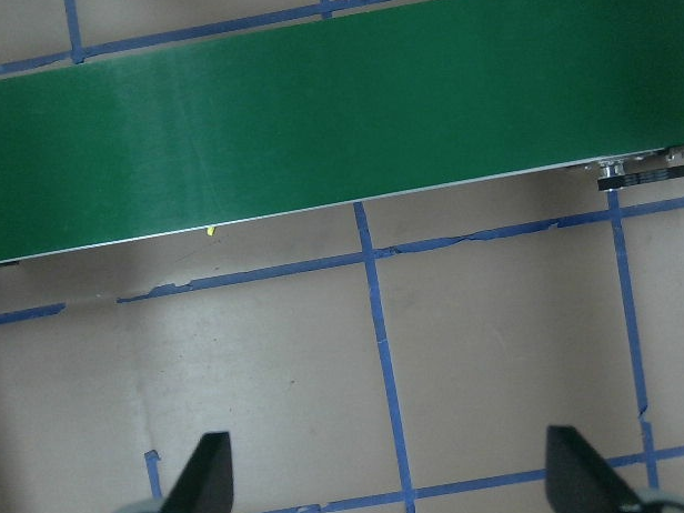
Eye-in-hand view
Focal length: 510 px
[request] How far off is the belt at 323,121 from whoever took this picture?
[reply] 418mm.
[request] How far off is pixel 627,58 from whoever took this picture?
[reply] 408mm.
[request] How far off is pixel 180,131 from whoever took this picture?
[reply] 422mm.
